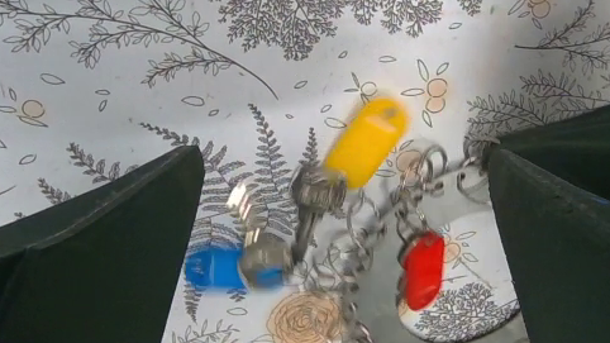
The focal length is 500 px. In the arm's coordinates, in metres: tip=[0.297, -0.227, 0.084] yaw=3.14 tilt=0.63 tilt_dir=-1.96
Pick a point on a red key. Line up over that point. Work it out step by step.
Red key: at (424, 257)
Where the gripper would land: (305, 98)
Error right in the picture ≈ 0.056 m
Error up in the picture ≈ -0.085 m
Picture right, in the arm's axes = (cos(yaw), sin(yaw)) = (cos(3.14), sin(3.14)) = (-1.000, 0.002)
Picture up, in the arm's axes = (-sin(yaw), cos(yaw)) = (-0.002, -1.000)
Move = error right · picture right + error up · picture up = 0.056 · (-1.000, 0.002) + (-0.085) · (-0.002, -1.000) = (-0.056, 0.085) m
New position = tip + move = (0.297, -0.227) + (-0.056, 0.085) = (0.241, -0.142) m
Length of the move = √((-0.056)² + 0.085²) = 0.102 m
Lined up before the move (within 0.02 m)? 0.102 ≥ 0.02, so no
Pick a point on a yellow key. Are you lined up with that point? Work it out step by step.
Yellow key: at (373, 133)
Where the gripper would land: (305, 98)
Error right in the picture ≈ 0.028 m
Error up in the picture ≈ -0.016 m
Picture right, in the arm's axes = (cos(yaw), sin(yaw)) = (cos(3.14), sin(3.14)) = (-1.000, 0.002)
Picture up, in the arm's axes = (-sin(yaw), cos(yaw)) = (-0.002, -1.000)
Move = error right · picture right + error up · picture up = 0.028 · (-1.000, 0.002) + (-0.016) · (-0.002, -1.000) = (-0.028, 0.016) m
New position = tip + move = (0.297, -0.227) + (-0.028, 0.016) = (0.269, -0.211) m
Length of the move = √((-0.028)² + 0.016²) = 0.032 m
Lined up (within 0.02 m)? 0.032 ≥ 0.02, so no
